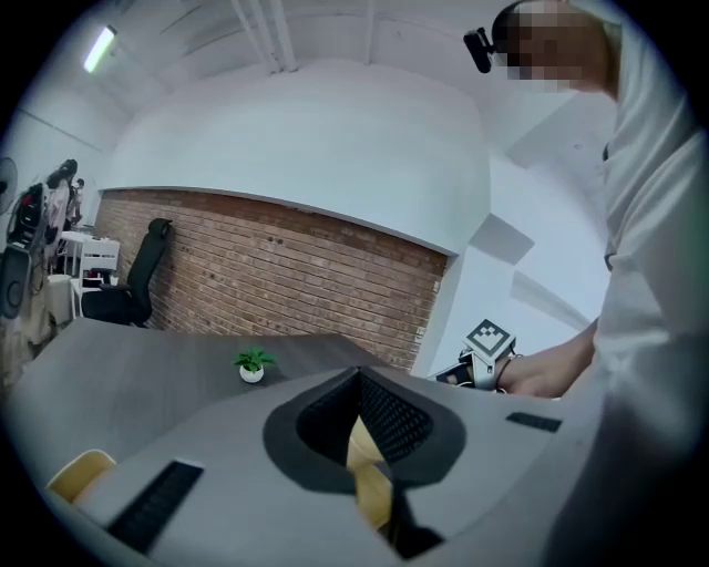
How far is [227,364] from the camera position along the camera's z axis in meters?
0.39

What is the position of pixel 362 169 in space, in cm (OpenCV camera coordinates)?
(5.0, -66.6, 85.3)

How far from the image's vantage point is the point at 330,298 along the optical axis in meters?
1.01

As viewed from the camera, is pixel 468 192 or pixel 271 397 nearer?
pixel 271 397

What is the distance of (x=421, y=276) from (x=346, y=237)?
0.53m

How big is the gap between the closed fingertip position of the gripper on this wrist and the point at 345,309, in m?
0.91

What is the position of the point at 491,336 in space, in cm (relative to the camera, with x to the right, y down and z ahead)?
(20.7, 7.8, 20.5)

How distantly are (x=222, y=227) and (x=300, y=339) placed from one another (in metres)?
0.99

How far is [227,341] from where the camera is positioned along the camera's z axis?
1.654ft

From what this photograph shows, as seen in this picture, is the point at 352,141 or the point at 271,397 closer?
the point at 271,397

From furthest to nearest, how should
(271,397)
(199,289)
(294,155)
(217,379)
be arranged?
(199,289)
(294,155)
(217,379)
(271,397)

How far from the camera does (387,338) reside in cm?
102.2

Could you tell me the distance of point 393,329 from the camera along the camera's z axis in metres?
1.02

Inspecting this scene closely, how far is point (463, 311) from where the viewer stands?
827 millimetres

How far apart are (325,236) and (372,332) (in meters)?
0.67

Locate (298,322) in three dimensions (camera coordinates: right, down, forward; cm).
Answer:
(-34.9, 23.9, 100.5)

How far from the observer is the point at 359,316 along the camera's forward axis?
101.4cm

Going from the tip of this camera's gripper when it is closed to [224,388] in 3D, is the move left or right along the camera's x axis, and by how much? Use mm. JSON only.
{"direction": "left", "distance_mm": 326}

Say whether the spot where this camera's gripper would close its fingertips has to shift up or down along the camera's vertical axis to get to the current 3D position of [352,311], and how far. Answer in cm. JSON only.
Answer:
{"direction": "down", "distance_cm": 11.2}

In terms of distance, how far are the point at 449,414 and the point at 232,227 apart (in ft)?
4.47

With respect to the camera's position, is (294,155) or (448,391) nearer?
(448,391)

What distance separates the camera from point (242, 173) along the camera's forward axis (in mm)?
838

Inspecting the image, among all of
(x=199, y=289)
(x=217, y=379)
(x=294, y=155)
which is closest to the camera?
(x=217, y=379)

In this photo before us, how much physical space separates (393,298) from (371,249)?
13.02 inches

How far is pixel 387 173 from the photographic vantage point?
0.86 meters

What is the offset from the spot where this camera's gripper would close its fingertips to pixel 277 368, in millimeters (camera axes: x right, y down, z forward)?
(-255, 216, 369)

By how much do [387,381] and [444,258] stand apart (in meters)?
1.11
